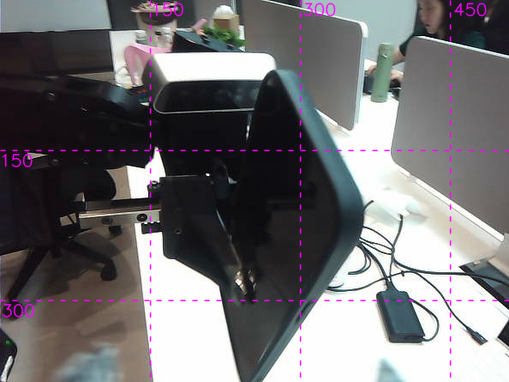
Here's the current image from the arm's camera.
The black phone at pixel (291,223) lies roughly six centimetres from the fingertips.
